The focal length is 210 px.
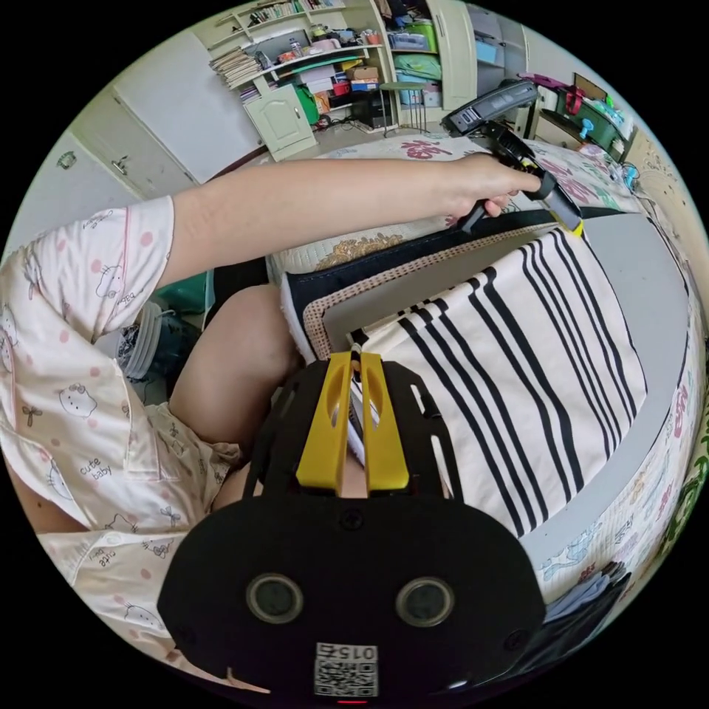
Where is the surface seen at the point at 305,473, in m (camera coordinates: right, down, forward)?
(-0.016, 0.036, 0.062)

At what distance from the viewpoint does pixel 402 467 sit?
63mm

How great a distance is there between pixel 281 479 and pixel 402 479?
1.52 inches

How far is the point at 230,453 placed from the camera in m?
0.369

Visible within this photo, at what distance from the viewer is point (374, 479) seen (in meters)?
0.060

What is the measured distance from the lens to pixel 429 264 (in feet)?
1.100

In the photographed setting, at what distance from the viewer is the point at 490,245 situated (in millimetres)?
318

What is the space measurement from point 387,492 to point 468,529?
0.028m

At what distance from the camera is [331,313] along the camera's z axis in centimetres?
33.4

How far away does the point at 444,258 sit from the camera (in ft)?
1.091

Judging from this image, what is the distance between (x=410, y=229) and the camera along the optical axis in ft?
1.178

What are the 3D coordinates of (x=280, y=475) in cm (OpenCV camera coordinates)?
(-2.4, 3.7, 6.0)

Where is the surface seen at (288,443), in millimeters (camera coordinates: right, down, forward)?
(-24, 30, 70)

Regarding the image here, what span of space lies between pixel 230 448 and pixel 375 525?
44.2cm

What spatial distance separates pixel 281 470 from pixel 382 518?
0.118ft

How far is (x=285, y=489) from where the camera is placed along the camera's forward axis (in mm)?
56

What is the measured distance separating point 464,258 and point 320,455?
403 millimetres
